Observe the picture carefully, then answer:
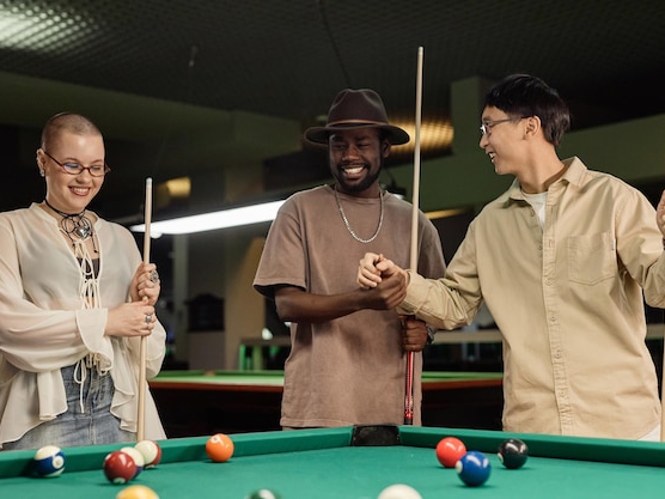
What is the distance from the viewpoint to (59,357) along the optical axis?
221 centimetres

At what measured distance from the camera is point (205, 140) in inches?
354

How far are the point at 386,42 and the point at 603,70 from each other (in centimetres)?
188

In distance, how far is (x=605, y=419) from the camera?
233 cm

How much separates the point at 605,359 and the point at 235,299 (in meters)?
7.88

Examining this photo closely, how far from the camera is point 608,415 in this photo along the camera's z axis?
2.33 metres

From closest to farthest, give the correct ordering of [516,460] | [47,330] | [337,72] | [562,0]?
[516,460] < [47,330] < [562,0] < [337,72]

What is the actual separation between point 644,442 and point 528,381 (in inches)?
21.2

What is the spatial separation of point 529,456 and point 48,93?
659 cm

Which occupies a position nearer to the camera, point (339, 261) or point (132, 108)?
point (339, 261)

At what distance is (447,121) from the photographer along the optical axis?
29.6ft

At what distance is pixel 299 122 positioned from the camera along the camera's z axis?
9083 millimetres

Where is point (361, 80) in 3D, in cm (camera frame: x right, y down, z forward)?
(24, -138, 746)

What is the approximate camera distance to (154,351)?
2489 millimetres

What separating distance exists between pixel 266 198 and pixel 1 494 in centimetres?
405

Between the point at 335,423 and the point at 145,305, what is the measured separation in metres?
0.68

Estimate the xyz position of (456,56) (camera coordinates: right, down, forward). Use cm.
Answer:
(93, -145, 691)

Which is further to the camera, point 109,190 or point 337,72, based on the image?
point 109,190

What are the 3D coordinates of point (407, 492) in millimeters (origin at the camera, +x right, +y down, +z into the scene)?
(110, 358, 1346)

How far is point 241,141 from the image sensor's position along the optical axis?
8.70 m

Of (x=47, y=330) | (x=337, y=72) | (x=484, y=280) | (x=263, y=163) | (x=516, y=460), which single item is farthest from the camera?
(x=263, y=163)

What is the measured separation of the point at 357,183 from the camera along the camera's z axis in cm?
285

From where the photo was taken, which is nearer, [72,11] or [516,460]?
[516,460]
